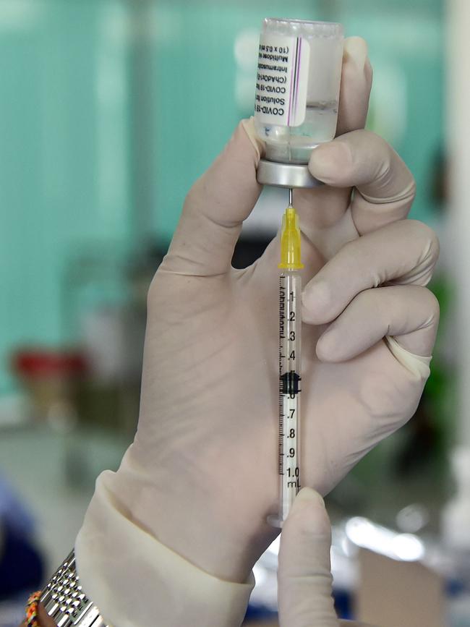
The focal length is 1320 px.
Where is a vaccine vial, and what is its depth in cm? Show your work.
Location: (298, 87)
Endpoints: (289, 163), (305, 21)
Size in the image = sqrt((305 - 289)^2 + (163 - 21)^2) = 143 px
Actual size: about 4.0 cm
Distance = focal length * actual size / size in the image = 1320 * 4.0 / 143 = 36.9 cm
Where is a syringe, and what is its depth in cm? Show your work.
Location: (288, 365)
Endpoints: (282, 524), (291, 189)
Size in the image = sqrt((291 - 282)^2 + (524 - 189)^2) = 335 px
Actual size: about 10.2 cm
Distance = focal length * actual size / size in the image = 1320 * 10.2 / 335 = 40.2 cm
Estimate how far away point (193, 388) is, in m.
0.409
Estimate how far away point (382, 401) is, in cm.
40.2
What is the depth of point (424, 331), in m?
0.399
